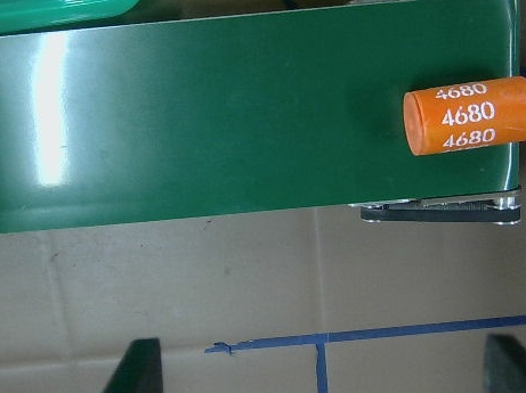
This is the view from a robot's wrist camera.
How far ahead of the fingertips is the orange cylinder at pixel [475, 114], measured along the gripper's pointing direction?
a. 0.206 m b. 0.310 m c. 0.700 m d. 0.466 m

a.

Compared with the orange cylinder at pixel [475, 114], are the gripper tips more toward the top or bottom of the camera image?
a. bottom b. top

a.

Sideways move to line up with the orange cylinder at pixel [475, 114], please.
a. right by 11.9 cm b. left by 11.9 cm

a.

